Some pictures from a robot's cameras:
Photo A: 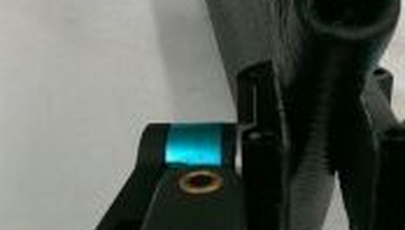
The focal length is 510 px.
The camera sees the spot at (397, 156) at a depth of 7.9cm.
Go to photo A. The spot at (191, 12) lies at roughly 20.8cm from the camera.
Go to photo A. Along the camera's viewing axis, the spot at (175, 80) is 18.7cm out.
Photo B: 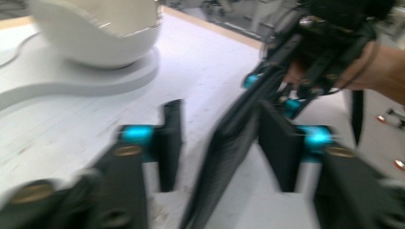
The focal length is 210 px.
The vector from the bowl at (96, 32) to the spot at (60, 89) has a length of 7.4cm.
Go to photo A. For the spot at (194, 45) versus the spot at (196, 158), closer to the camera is the spot at (196, 158).
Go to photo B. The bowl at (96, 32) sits 19.6cm from the camera.
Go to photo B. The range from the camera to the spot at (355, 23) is 17.3cm.
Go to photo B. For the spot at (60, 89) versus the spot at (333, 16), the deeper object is the spot at (60, 89).
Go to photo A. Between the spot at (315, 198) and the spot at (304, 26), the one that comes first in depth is the spot at (304, 26).
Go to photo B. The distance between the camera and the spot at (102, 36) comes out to 19.9cm.
